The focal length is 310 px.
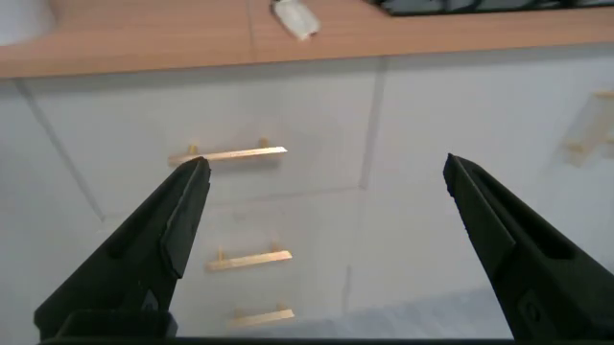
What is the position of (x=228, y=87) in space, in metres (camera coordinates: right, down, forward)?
(-0.093, -0.101, 0.388)

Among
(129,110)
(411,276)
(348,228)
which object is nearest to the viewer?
(129,110)

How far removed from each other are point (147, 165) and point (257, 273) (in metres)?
0.318

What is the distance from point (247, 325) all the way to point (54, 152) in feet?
1.768

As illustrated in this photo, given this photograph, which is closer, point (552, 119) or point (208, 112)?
point (208, 112)

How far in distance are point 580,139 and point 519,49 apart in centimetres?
29.7

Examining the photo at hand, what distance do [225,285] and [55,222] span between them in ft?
1.025

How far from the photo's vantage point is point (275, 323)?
2.468 ft

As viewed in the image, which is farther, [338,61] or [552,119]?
[552,119]

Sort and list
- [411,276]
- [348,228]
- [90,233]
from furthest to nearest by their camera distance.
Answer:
[411,276], [348,228], [90,233]

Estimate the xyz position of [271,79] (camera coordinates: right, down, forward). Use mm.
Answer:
(-42, -113, 392)

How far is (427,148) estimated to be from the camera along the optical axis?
534mm

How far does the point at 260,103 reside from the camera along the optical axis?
0.411m

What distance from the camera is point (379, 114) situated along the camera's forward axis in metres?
0.468

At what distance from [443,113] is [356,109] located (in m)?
0.150

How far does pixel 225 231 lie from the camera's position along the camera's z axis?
54.5 centimetres

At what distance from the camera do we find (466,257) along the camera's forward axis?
2.728 ft

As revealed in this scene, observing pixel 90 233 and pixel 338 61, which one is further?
pixel 90 233

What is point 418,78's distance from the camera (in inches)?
17.25

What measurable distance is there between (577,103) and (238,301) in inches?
29.31

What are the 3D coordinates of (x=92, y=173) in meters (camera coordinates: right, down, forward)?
(-0.284, 0.006, 0.421)

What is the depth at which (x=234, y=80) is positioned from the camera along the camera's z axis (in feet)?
1.259

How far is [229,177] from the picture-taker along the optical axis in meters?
0.478
